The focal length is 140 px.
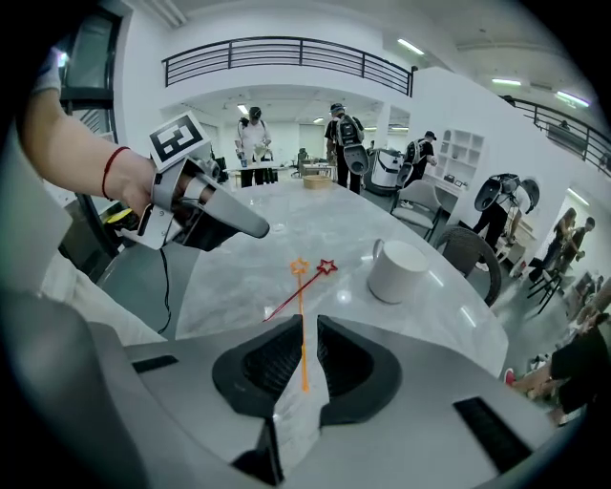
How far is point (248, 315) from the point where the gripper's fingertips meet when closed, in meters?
0.16

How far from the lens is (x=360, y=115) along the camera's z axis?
3301 mm

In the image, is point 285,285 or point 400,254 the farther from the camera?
point 285,285

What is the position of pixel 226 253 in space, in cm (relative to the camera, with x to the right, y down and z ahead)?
(-20.9, 1.9, 34.6)

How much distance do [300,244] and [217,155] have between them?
5.68 m

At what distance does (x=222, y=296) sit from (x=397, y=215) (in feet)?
5.17

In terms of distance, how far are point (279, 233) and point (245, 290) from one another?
205 mm

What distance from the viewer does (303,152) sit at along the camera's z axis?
4.25 m

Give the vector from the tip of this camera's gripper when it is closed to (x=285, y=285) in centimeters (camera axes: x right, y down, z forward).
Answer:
(-3.6, 2.4, 17.1)

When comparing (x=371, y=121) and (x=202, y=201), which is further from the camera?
(x=371, y=121)

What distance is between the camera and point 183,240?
166mm

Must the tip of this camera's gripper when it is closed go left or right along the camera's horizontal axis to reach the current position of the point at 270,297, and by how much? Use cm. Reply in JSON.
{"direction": "left", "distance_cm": 6.1}

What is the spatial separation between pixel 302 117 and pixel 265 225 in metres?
5.45

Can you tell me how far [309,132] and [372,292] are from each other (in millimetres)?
5497

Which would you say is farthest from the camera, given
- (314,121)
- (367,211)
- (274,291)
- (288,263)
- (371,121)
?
(314,121)

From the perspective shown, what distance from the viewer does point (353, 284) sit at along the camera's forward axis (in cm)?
27.9

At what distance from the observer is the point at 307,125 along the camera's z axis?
13.068 feet

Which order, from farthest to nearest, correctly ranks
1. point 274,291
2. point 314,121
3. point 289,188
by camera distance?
point 314,121 → point 289,188 → point 274,291

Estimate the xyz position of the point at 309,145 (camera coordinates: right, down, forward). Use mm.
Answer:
(73, -3410, 4323)

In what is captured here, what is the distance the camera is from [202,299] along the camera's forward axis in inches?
9.34

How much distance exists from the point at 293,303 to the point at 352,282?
4.95 inches

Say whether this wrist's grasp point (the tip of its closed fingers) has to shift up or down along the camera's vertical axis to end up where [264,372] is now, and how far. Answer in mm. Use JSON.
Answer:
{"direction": "down", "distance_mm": 20}

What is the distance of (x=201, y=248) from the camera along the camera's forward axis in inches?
7.31

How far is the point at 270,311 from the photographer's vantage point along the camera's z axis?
0.23 metres

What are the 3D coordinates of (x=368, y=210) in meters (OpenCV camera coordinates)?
(0.255, -0.151, 0.576)

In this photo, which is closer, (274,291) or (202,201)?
(202,201)

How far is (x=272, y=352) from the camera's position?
0.07 metres
